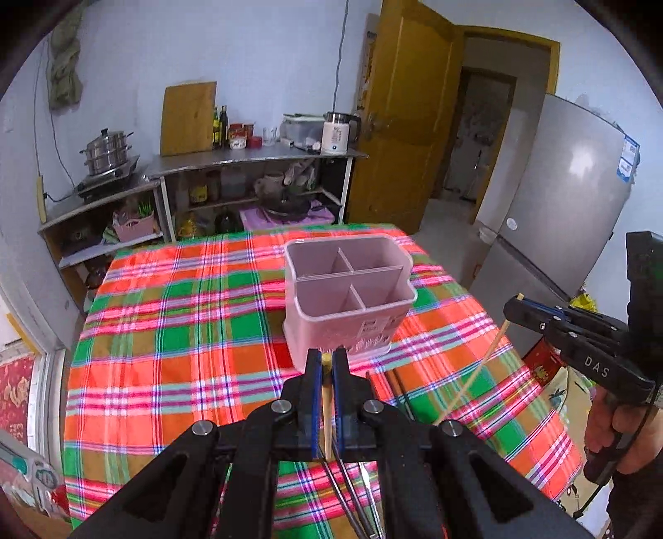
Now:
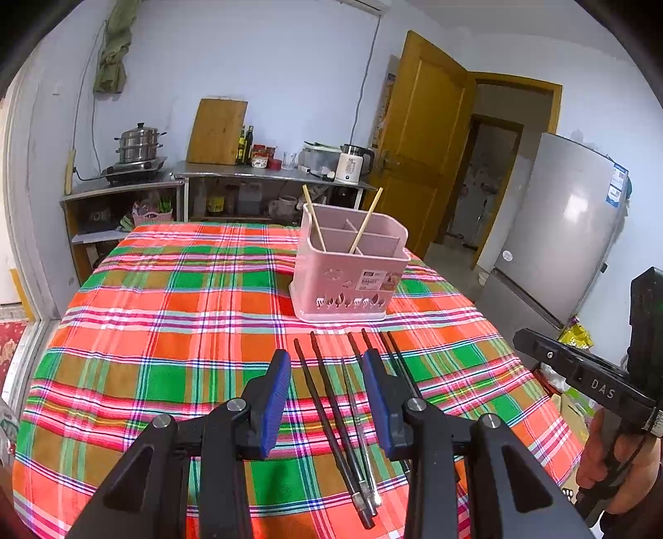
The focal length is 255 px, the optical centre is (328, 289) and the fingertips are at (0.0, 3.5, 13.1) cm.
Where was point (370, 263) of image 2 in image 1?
[370, 315]
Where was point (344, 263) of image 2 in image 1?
[340, 322]
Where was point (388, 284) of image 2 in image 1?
[391, 325]
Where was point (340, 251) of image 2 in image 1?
[334, 311]
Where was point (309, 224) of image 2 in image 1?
[292, 281]
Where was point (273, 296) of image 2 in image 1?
[267, 346]
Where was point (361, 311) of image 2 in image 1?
[364, 351]
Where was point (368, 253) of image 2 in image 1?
[367, 298]
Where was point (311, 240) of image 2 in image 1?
[299, 303]
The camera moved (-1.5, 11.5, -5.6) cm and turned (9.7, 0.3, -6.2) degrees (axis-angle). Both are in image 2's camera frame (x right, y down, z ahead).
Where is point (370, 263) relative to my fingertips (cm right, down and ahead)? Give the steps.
Match in image 1: (370, 315)
Lens distortion: small
Corrected for the turn = (370, 315) rotated by (-9.7, -0.3, 6.2) degrees = (364, 364)
Shift in y = 364 - 263 = 101 px
Pixels from centre = 364 - 289 = 75 px
Depth = (focal length * move down - pixels from centre * move ahead) / shift = (255 * 11.5 - 75 * (-5.6)) / 101 = (2932.5 - (-420)) / 101 = 3352.5 / 101 = 33.2 cm
Right of the camera = (x - centre x) * depth / focal length = (370 - 328) * 33.2 / 255 = 5.5 cm
Down from the camera = (y - centre y) * depth / focal length = (263 - 289) * 33.2 / 255 = -3.4 cm
From the fingertips = (right, down, depth) - fingertips = (5.5, -3.4, 33.2) - (0.0, 3.5, 13.1) = (5.5, -6.9, 20.1) cm
Would the fingertips close on that exact spot? no
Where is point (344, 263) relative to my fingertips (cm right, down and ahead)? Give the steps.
Match in image 1: (340, 322)
Lens distortion: small
Corrected for the turn = (340, 322) rotated by (-9.7, -0.3, 6.2) degrees = (333, 368)
Shift in y = 368 - 263 = 105 px
Pixels from centre = 368 - 289 = 79 px
Depth = (focal length * move down - pixels from centre * move ahead) / shift = (255 * 11.5 - 79 * (-5.6)) / 105 = (2932.5 - (-442.4)) / 105 = 3374.9 / 105 = 32.1 cm
Right of the camera = (x - centre x) * depth / focal length = (344 - 328) * 32.1 / 255 = 2.0 cm
Down from the camera = (y - centre y) * depth / focal length = (263 - 289) * 32.1 / 255 = -3.3 cm
From the fingertips = (right, down, depth) - fingertips = (2.0, -3.3, 32.1) - (0.0, 3.5, 13.1) = (2.0, -6.8, 19.0) cm
Would the fingertips close on that exact spot? no
